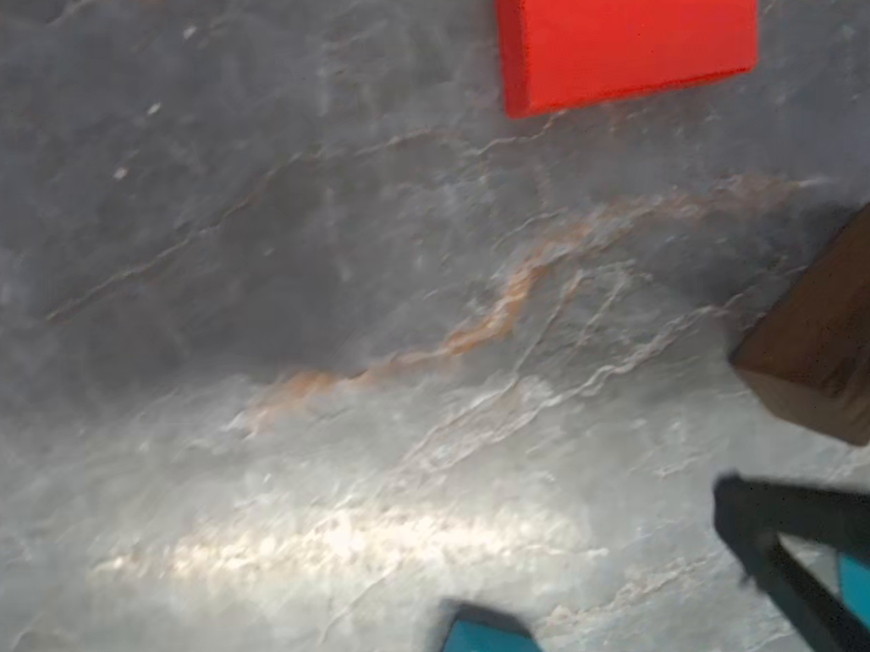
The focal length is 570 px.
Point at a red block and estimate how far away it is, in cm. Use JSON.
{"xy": [624, 18], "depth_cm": 13.1}
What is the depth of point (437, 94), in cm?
14.2
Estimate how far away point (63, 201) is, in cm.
13.4
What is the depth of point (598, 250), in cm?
15.7
